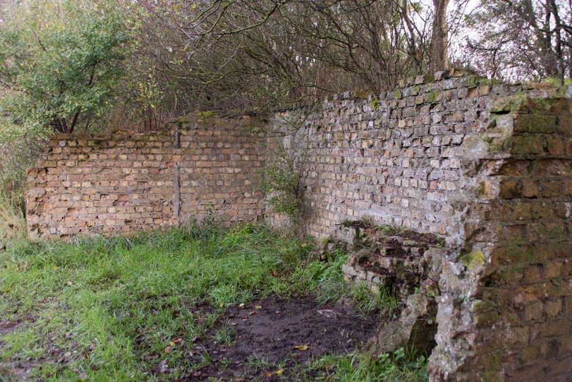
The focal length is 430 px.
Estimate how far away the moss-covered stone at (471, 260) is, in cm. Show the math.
Edges: (463, 264), (484, 254)
Physical size ≈ 14.2 cm
Size in pixels = √((484 - 463)² + (264 - 254)²) = 23 px
Depth = focal length · physical size / size in pixels = 430 · 14.2 / 23 = 265.5 cm
